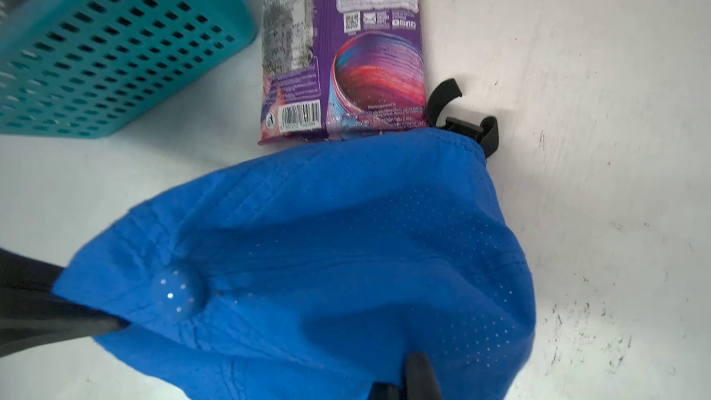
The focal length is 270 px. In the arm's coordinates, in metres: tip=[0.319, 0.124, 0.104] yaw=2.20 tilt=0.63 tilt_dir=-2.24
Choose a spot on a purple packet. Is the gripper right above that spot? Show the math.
Purple packet: at (342, 35)
Spot straight below the gripper: (383, 361)
Offset right in the image ≈ -0.043 m
Offset up in the image ≈ 0.174 m
Image right, in the arm's axes = (cos(yaw), sin(yaw)) = (cos(2.20), sin(2.20)) = (-0.589, 0.808)
Image up, in the arm's axes = (-sin(yaw), cos(yaw)) = (-0.808, -0.589)
Move = offset right * image right + offset up * image up = -0.043 * (-0.589, 0.808) + 0.174 * (-0.808, -0.589) = (-0.115, -0.137) m
Goal = tip + move = (0.319, 0.124) + (-0.115, -0.137) = (0.204, -0.013) m
Distance to move = sqrt((-0.115)^2 + (-0.137)^2) = 0.179 m
Lined up (within 0.02 m)? 0.179 >= 0.02, so no
